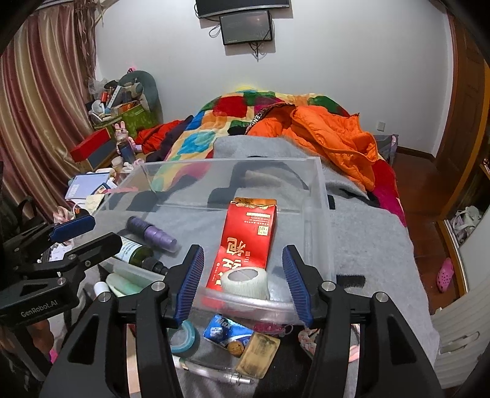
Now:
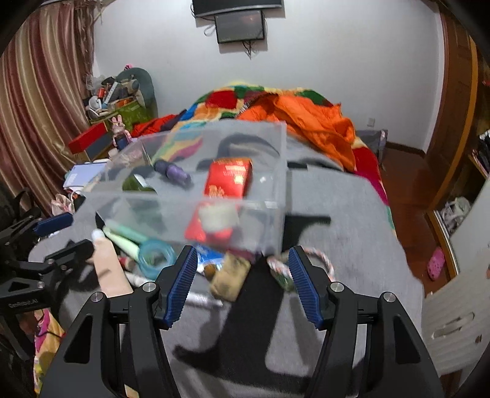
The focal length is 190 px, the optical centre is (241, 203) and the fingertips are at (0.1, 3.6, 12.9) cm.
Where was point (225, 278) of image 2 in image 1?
[253, 360]
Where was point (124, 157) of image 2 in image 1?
[126, 184]
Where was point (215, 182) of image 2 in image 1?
[234, 233]
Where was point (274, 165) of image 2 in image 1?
[301, 203]
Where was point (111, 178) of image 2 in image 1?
[112, 207]
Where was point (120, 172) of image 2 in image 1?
[122, 199]
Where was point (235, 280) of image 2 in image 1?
[263, 360]
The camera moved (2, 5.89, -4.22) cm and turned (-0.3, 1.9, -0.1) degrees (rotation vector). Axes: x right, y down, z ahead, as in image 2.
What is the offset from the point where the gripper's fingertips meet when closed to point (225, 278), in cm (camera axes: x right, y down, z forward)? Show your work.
Same point in image 1: (253, 360)
Lens distortion: too large to triangulate
Estimated depth: about 15.6 cm
Right of the camera: about -1.4 cm
Down from the camera: about 6.6 cm
From the fingertips = (right, down, depth) - fingertips = (-1.4, 6.6, 15.6) - (0.1, 3.6, 12.9) = (-1.5, 3.0, 2.7) cm
Is that point where the fingertips would close? no
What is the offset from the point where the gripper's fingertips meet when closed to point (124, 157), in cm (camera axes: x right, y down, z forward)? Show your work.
Same point in image 1: (126, 184)
Lens distortion: too large to triangulate
Estimated depth: about 26.7 cm
Right of the camera: about -19.6 cm
Down from the camera: about -7.7 cm
From the fingertips = (right, down, depth) - fingertips = (-19.6, -7.7, 26.7) - (0.1, 3.6, 12.9) = (-19.7, -11.3, 13.8) cm
Is that point where the fingertips would close? no
